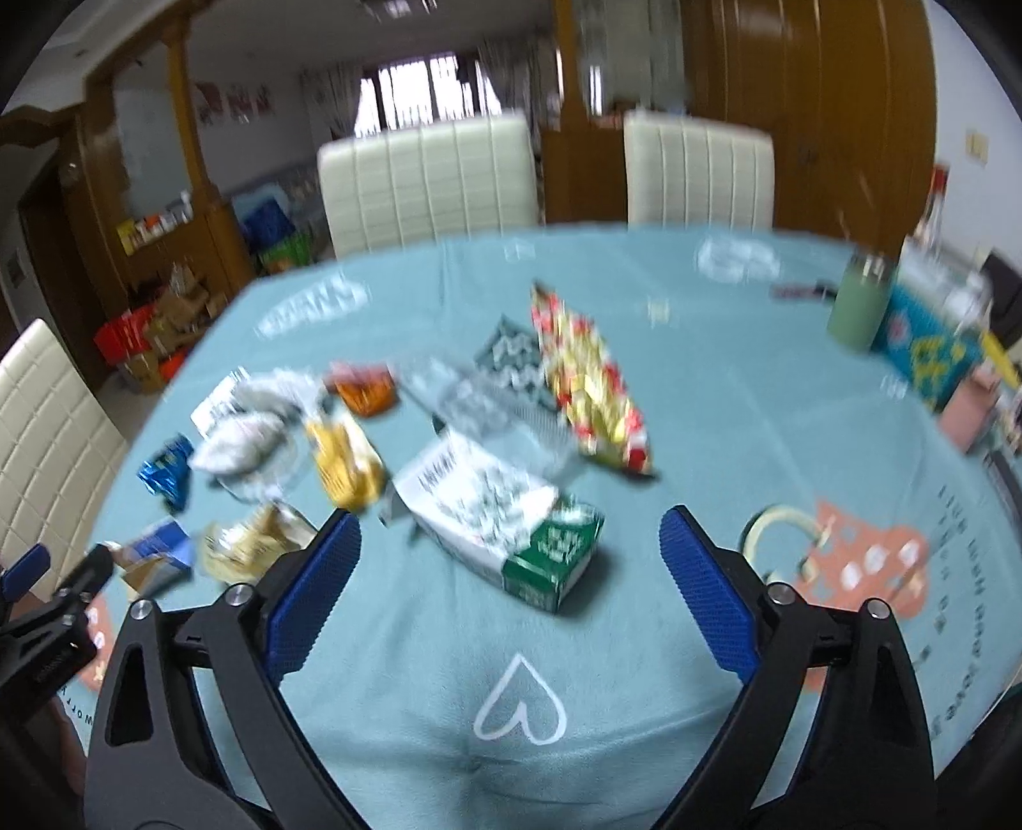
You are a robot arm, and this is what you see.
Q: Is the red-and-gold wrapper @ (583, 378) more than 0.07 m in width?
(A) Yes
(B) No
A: B
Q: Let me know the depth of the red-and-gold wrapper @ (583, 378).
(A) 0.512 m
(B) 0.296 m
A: B
